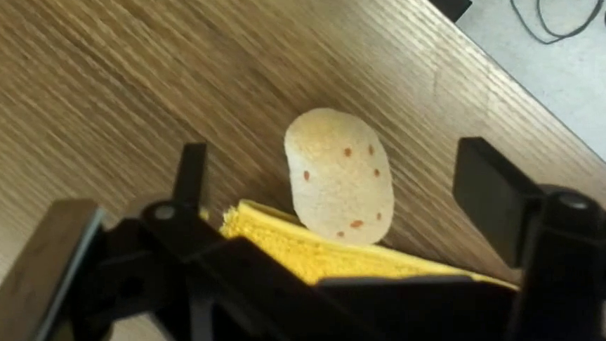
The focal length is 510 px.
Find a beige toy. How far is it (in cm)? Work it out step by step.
Position in the image: (341, 181)
Edge pixels: (330, 108), (350, 243)
Size in the image = √((350 - 330)² + (243 - 108)²) = 136 px
True size ≈ 5.3 cm
Distance from the camera = focal length × true size / size in the image = 510 × 5.3 / 136 = 19.9 cm
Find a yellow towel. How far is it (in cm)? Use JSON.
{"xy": [319, 259], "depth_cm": 22.0}
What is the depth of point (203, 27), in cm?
21.5
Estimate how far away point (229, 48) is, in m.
0.216
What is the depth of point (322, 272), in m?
0.221
